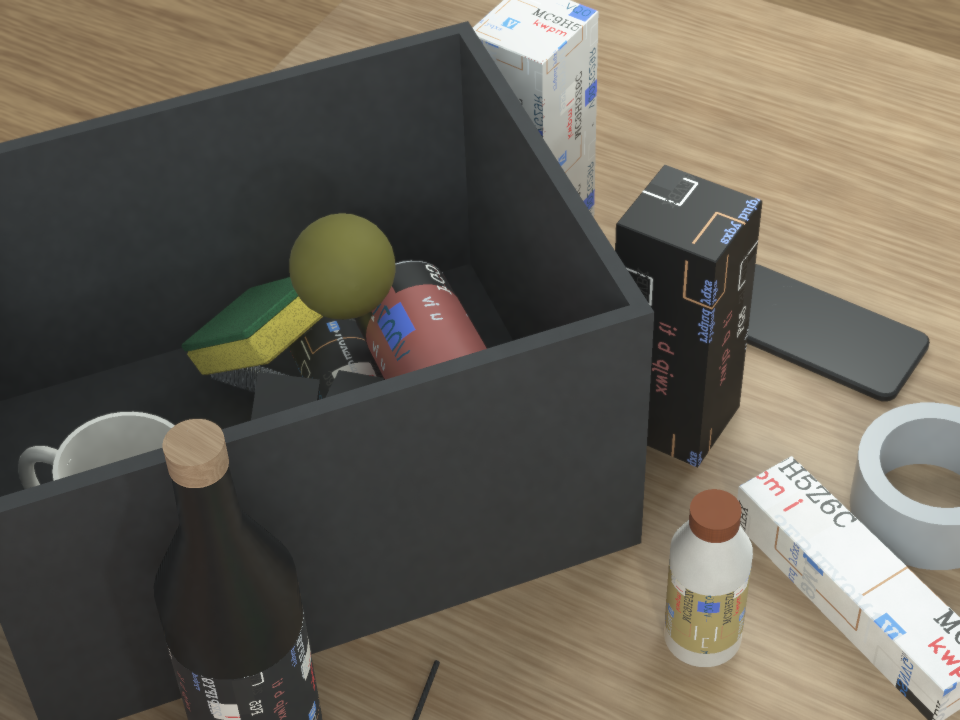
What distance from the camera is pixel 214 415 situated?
1293 mm

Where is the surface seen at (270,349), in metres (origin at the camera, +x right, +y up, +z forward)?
(-0.135, 0.007, 1.177)

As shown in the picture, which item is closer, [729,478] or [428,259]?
[729,478]

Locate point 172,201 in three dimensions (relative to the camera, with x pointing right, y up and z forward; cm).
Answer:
(-20.9, 10.8, 124.0)

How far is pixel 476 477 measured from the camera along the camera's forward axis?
1094 millimetres

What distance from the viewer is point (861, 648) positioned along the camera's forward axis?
114.3 cm

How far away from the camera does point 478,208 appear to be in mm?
1318

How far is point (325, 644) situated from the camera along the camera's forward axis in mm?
1156

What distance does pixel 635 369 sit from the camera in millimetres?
1078

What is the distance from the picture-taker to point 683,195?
3.764 ft

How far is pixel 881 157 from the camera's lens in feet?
4.80

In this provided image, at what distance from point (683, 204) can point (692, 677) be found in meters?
0.30

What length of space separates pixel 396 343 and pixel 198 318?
0.799ft

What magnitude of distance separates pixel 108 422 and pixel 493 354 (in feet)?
0.87

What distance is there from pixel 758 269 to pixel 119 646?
1.853 feet

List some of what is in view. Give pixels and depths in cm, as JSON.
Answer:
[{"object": "sponge", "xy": [251, 329], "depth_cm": 117.1}, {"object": "bottle", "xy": [708, 581], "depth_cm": 107.6}]

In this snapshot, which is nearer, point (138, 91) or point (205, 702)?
point (205, 702)

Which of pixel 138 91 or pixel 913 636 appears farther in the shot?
pixel 138 91
